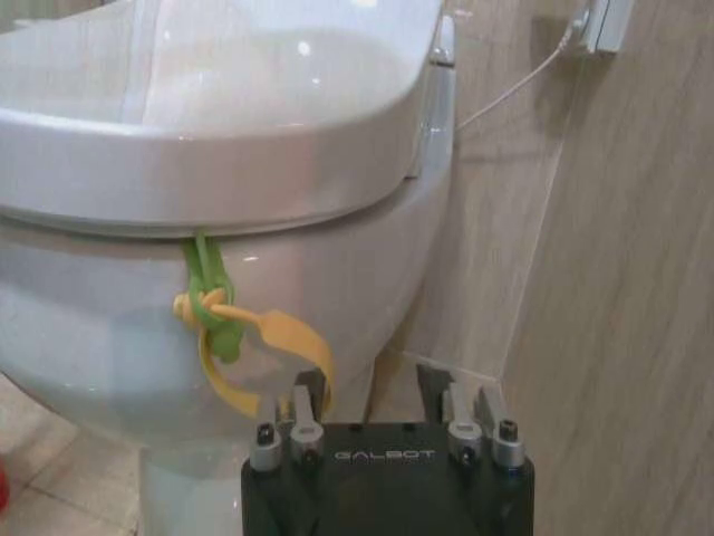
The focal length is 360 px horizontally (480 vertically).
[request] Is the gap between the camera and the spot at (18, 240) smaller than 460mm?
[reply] yes
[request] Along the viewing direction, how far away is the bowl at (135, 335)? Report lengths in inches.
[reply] 8.4in
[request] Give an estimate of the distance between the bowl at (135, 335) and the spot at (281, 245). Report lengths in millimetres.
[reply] 95mm
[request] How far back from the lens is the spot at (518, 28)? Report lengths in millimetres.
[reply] 733mm
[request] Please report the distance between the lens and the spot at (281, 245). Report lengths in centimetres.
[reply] 23.5cm
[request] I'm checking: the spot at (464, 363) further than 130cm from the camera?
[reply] no
